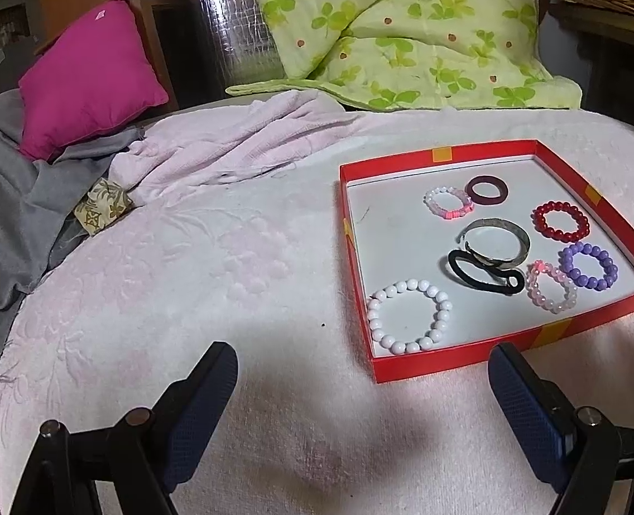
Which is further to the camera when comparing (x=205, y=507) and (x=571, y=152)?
(x=571, y=152)

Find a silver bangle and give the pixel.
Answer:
(494, 241)

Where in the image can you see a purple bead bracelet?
(588,265)

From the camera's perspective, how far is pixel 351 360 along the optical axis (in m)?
0.237

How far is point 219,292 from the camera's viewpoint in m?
0.315

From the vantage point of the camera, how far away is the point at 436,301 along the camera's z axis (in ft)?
0.821

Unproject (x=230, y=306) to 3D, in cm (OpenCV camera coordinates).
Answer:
(-7.8, 4.3, 30.0)

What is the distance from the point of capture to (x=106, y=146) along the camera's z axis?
0.601 meters

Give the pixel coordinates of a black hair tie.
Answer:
(478, 275)

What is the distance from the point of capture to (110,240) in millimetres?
469

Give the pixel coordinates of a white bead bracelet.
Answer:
(408, 316)

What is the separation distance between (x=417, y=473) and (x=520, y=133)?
51.3 centimetres

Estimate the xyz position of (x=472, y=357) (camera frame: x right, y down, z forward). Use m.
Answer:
(0.099, 0.065, 0.197)

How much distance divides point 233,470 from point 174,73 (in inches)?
37.88

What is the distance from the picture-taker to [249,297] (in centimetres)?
30.4

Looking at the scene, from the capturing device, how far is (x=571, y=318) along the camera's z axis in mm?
179

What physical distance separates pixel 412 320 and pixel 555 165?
0.915 feet

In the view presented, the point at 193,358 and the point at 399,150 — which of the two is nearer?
the point at 193,358

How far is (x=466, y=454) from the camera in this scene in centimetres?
16.5

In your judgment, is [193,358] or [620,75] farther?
[620,75]

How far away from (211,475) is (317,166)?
42.1 cm

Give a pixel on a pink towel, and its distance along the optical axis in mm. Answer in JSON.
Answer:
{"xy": [235, 141], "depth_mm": 534}

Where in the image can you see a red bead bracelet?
(560, 220)
